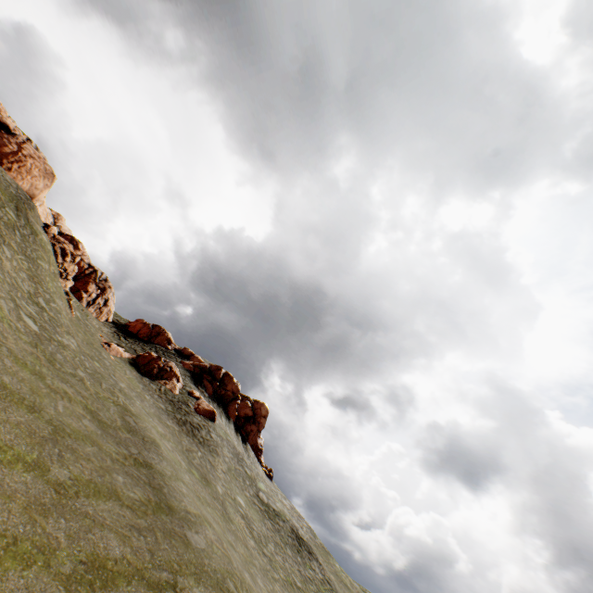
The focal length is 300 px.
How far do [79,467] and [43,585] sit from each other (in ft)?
16.5

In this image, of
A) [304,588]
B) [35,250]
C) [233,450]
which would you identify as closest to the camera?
[304,588]

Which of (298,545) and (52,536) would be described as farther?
(298,545)

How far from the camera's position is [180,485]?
1577 centimetres

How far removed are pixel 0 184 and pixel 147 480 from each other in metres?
29.7

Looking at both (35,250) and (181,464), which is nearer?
(181,464)

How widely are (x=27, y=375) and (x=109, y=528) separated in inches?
305

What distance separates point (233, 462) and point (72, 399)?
1995 cm

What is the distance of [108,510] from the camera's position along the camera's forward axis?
10.0m

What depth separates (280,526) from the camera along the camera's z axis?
2767cm

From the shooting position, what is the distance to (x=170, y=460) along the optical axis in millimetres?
18062

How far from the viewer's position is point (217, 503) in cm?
2030

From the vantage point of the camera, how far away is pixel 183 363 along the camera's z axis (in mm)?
43156

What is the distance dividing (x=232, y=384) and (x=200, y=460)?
68.7ft

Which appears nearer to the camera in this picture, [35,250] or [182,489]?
[182,489]

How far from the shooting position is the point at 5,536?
6551 millimetres

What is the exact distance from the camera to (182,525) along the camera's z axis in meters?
12.4

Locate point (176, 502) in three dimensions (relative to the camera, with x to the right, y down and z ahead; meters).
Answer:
(-5.59, 9.60, 13.81)

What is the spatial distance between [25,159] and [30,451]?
40.7m

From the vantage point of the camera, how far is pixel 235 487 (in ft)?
86.6

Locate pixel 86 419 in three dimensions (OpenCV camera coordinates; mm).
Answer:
(-10225, 5981, 14445)

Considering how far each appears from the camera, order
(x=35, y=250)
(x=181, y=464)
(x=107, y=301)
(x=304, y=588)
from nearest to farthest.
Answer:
(x=181, y=464)
(x=304, y=588)
(x=35, y=250)
(x=107, y=301)

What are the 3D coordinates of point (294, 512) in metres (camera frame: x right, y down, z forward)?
(-0.33, 30.92, 42.38)
